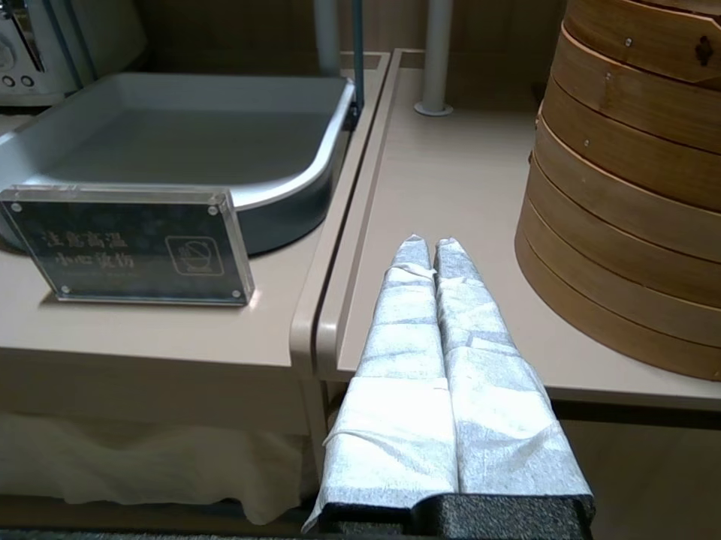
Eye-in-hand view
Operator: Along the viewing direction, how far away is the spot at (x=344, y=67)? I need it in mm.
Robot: 740 mm
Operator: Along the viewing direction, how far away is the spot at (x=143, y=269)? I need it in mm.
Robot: 384 mm
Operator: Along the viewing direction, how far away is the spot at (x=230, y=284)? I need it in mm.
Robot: 383 mm
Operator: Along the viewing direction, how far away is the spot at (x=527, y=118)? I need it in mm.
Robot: 637 mm
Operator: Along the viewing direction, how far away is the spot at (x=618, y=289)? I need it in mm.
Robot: 322 mm
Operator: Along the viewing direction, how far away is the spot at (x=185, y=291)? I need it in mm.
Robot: 394 mm
